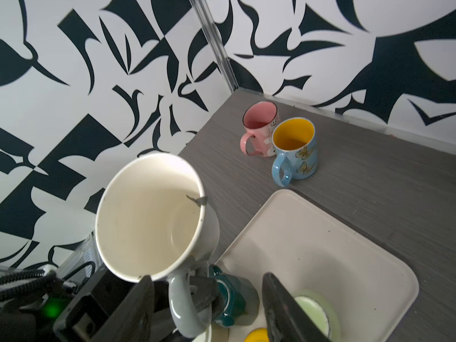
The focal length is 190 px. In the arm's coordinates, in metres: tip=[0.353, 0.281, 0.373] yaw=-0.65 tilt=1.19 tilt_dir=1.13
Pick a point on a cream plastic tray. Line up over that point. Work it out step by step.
Cream plastic tray: pixel (293, 242)
Where the gripper would land: (304, 322)
Offset right in the image: about 0.015 m (measured parallel to the ground, though from here the point appears left of the landing spot)
Offset up in the image: about 0.129 m
Image right, in the arm's axes = (cos(yaw), sin(yaw)) = (cos(-0.65), sin(-0.65)) = (0.796, -0.605)
Image up, in the arm's axes = (-sin(yaw), cos(yaw)) = (0.605, 0.796)
Move = offset right * image right + offset up * image up = 0.015 * (0.796, -0.605) + 0.129 * (0.605, 0.796) = (0.090, 0.094) m
Target = tip + move = (0.353, 0.281) + (0.090, 0.094) = (0.443, 0.375) m
Length of the move = sqrt(0.090^2 + 0.094^2) = 0.130 m
Lined up already (within 0.02 m)? 0.130 >= 0.02, so no
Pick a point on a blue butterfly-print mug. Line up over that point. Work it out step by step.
Blue butterfly-print mug: pixel (293, 136)
Where the gripper would land: (304, 322)
Offset right in the image: about 0.078 m (measured parallel to the ground, though from here the point appears left of the landing spot)
Offset up in the image: about 0.318 m
Image right, in the arm's axes = (cos(yaw), sin(yaw)) = (cos(-0.65), sin(-0.65)) = (0.796, -0.605)
Image up, in the arm's axes = (-sin(yaw), cos(yaw)) = (0.605, 0.796)
Move = offset right * image right + offset up * image up = 0.078 * (0.796, -0.605) + 0.318 * (0.605, 0.796) = (0.254, 0.206) m
Target = tip + move = (0.353, 0.281) + (0.254, 0.206) = (0.607, 0.487) m
Length of the move = sqrt(0.254^2 + 0.206^2) = 0.327 m
Lined up already (within 0.02 m)? 0.327 >= 0.02, so no
